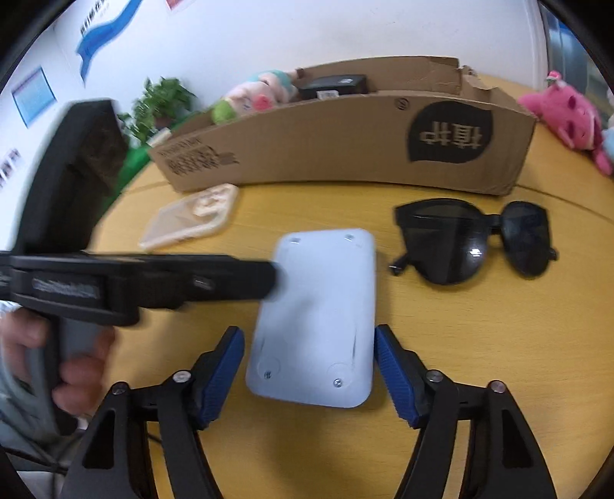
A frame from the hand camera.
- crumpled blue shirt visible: No
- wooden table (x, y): 480,346
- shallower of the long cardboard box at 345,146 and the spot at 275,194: long cardboard box at 345,146
